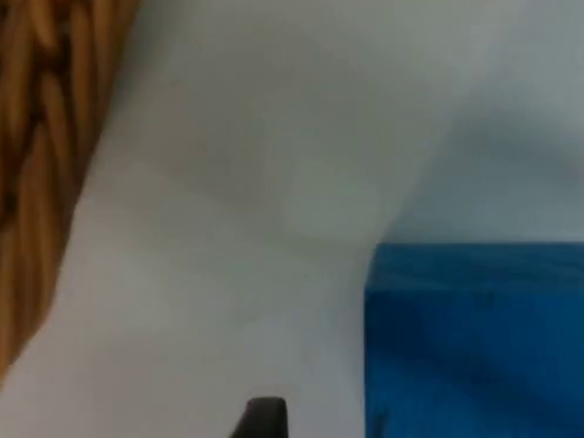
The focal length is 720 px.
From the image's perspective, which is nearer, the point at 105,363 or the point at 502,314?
the point at 502,314

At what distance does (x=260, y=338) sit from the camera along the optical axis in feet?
0.56

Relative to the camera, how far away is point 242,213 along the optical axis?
0.561ft

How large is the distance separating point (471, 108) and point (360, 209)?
0.03 m

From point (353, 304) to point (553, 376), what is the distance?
6.0cm

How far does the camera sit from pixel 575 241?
0.526 feet

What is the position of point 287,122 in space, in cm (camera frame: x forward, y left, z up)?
(16.8, 0.1, 2.2)

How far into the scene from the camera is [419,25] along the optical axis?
0.16 m

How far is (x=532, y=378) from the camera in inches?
4.54

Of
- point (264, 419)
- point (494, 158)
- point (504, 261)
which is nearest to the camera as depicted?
point (264, 419)

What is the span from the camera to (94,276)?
177 mm

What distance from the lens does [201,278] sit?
173mm

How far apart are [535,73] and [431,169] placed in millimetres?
30

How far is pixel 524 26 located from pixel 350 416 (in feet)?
0.32

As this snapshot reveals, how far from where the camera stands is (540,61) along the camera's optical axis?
0.16 meters

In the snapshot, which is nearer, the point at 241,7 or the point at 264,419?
the point at 264,419

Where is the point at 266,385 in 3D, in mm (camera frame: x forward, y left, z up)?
(173, 6, -40)

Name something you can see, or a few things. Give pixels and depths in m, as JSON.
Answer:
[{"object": "blue block", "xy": [513, 380], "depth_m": 0.116}]
